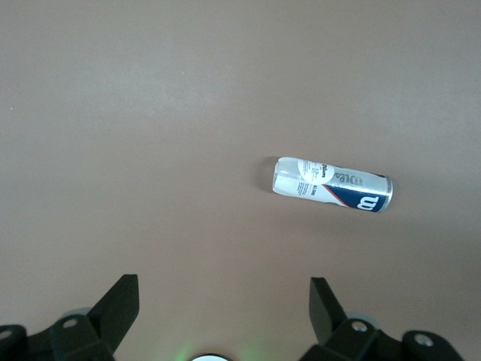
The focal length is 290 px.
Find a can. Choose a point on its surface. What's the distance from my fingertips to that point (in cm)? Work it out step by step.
Where the fingertips would meet: pixel (224, 293), depth ≈ 16.4 cm
Can: pixel (299, 178), depth ≈ 53.6 cm
Forward = object depth - fingertip depth = 53.6 - 16.4 = 37.2 cm
Right of the fingertips ≈ 11.4 cm
Down from the fingertips ≈ -7.2 cm
Distance = √(forward² + right² + down²) = √(37.2² + 11.4² + (-7.2)²) = 39.6 cm
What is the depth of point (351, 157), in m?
0.596
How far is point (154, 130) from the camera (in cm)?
59.8
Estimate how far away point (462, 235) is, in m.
0.621
